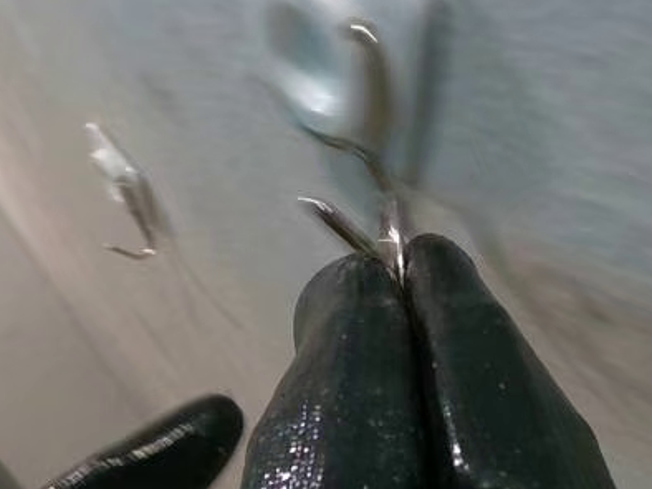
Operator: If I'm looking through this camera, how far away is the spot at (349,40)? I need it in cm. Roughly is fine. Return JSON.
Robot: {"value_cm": 11}
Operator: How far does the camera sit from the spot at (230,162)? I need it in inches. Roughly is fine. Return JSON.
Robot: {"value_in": 8}
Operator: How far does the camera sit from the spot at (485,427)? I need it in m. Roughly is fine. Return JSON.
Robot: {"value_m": 0.06}
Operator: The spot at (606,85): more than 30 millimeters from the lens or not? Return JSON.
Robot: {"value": true}
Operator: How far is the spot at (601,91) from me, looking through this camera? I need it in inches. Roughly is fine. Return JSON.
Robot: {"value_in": 3}
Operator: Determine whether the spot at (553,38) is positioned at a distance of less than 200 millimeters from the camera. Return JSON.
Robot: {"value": true}
